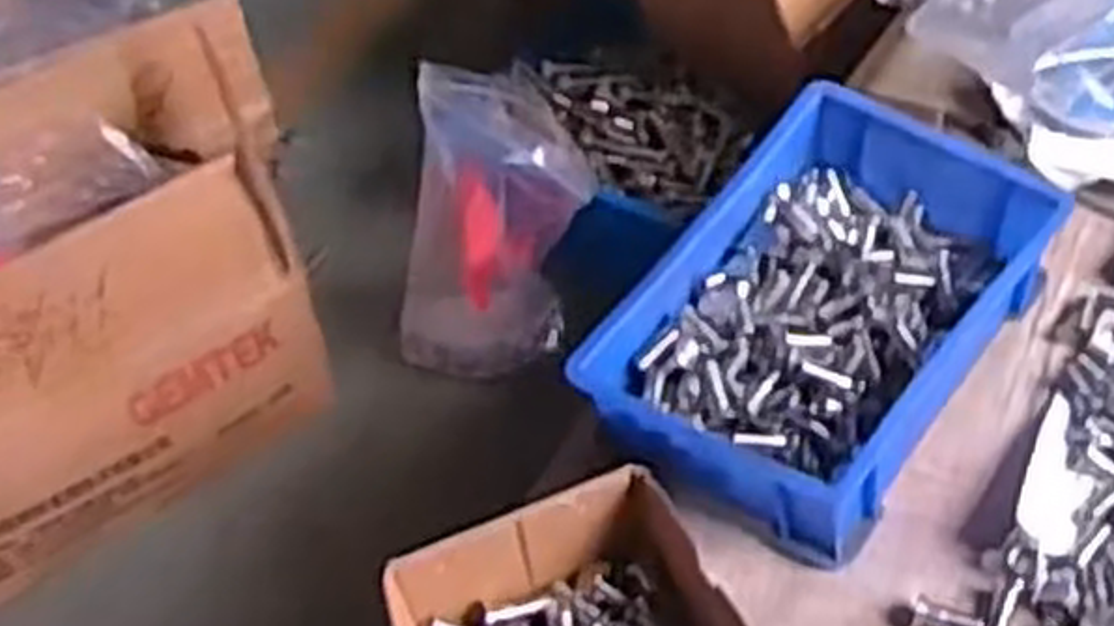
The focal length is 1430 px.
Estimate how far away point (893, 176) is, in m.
0.760
